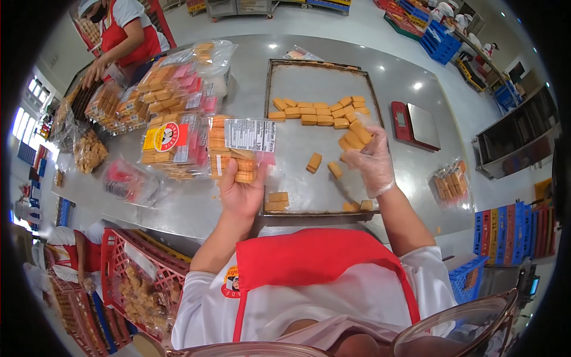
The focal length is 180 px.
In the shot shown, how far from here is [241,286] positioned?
0.688 feet

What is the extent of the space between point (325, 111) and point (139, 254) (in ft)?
3.78

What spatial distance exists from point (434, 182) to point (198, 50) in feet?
2.60

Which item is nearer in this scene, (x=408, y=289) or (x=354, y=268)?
(x=408, y=289)

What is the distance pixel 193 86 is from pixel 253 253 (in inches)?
13.51

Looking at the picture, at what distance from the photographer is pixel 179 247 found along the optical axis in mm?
1173

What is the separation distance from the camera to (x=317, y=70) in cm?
48.1

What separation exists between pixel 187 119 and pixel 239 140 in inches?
6.52

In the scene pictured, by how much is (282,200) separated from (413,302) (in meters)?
0.30

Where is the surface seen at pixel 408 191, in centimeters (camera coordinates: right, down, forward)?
(37.5, 3.5, 48.6)

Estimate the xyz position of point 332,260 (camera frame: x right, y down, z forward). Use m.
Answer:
(0.061, 0.112, 0.233)

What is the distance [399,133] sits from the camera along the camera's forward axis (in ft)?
1.55

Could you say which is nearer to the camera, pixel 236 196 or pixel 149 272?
pixel 236 196

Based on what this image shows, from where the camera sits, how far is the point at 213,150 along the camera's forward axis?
27.5 cm

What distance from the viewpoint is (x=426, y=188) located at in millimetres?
458

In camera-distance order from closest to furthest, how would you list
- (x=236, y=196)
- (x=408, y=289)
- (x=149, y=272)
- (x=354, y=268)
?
(x=408, y=289) → (x=354, y=268) → (x=236, y=196) → (x=149, y=272)

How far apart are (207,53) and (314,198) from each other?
444 millimetres

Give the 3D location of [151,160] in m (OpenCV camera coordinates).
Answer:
(-0.273, -0.039, 0.283)

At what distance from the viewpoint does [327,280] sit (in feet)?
0.67

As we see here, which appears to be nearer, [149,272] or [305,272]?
[305,272]

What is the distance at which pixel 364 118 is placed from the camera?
276 mm

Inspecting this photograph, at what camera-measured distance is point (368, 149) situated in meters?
0.30

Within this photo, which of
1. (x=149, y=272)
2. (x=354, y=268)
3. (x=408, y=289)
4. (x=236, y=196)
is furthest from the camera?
(x=149, y=272)
